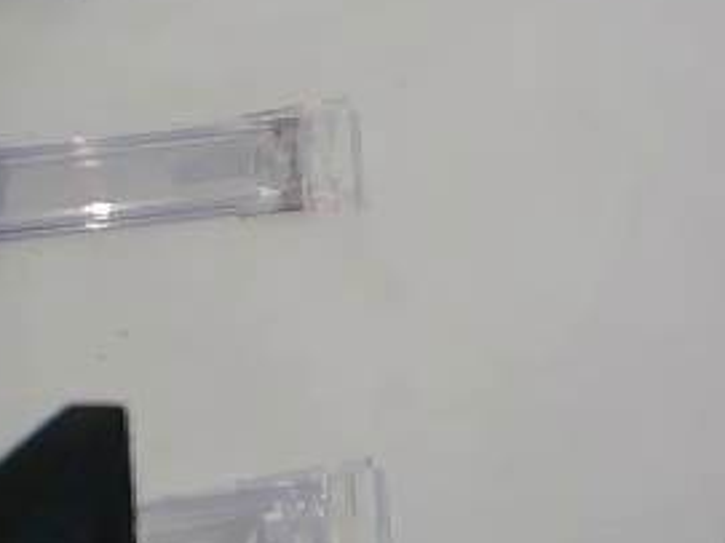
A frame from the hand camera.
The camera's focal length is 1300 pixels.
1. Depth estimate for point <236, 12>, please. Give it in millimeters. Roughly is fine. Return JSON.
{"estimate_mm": 446}
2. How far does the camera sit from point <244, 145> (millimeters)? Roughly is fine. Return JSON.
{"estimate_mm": 412}
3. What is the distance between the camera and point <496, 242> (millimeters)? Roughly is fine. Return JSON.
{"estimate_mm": 383}
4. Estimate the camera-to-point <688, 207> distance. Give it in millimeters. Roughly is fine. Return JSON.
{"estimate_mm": 383}
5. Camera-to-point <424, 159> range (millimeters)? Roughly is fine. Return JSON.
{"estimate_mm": 402}
